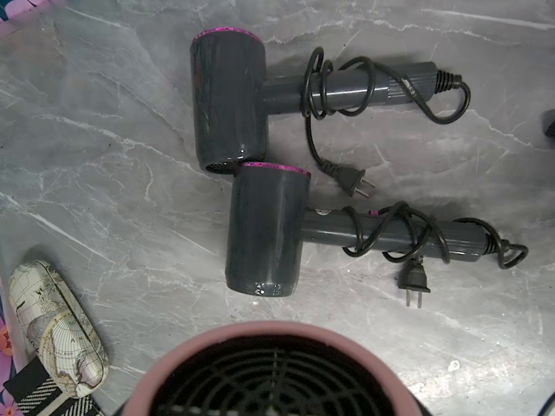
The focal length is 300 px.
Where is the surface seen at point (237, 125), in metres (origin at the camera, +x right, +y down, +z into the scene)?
(-0.038, -0.070, 0.285)

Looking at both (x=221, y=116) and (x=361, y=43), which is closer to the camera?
(x=221, y=116)

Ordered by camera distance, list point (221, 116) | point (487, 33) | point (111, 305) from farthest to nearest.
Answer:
1. point (111, 305)
2. point (487, 33)
3. point (221, 116)

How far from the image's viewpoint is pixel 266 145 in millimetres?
299

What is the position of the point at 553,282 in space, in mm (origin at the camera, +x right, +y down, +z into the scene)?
(270, 69, 288)

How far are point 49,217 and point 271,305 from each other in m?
0.30

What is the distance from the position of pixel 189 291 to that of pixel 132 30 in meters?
0.30

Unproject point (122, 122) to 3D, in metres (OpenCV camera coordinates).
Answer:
(-0.188, -0.096, 0.372)

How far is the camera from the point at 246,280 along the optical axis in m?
0.27

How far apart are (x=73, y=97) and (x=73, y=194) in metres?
0.11

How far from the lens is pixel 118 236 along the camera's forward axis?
14.16 inches

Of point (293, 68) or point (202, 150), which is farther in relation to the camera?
point (293, 68)

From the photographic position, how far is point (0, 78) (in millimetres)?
406

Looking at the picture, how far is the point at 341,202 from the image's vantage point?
0.33 m

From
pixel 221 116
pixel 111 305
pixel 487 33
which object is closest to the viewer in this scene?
pixel 221 116

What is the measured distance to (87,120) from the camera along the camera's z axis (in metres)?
0.38

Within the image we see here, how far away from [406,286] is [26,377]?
0.44 meters

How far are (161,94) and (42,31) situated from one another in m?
0.19

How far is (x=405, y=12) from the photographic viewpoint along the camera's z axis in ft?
1.10

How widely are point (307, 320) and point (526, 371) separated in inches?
8.59

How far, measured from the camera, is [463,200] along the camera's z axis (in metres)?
0.31

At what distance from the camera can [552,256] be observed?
0.29 metres

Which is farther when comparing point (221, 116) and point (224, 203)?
point (224, 203)
